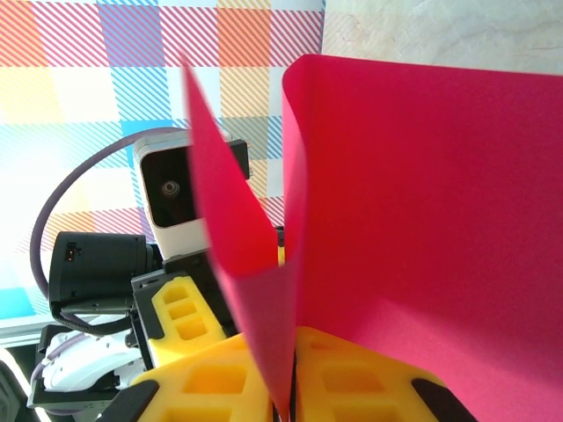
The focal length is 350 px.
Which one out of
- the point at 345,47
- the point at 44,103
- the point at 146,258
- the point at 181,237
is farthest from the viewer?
the point at 44,103

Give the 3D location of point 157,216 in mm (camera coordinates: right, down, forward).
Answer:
(-61, 2, 176)

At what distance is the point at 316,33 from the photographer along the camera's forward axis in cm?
57.8

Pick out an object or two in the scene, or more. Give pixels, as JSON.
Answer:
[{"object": "paper plane", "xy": [421, 202]}]

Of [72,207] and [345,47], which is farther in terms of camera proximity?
[72,207]

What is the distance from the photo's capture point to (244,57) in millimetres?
572

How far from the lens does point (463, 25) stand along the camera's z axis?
25.9 cm

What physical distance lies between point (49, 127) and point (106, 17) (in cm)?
19.7

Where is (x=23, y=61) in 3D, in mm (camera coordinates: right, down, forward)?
(-373, -222, 503)

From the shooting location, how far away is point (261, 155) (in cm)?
67.0

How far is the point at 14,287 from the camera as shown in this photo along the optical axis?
0.667 meters

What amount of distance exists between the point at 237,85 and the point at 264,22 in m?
0.108

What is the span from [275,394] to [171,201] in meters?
0.133

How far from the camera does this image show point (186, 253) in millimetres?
189

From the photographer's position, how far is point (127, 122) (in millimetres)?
578

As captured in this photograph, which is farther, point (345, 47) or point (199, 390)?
point (345, 47)

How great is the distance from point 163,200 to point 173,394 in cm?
12.7

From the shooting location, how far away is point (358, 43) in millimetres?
427
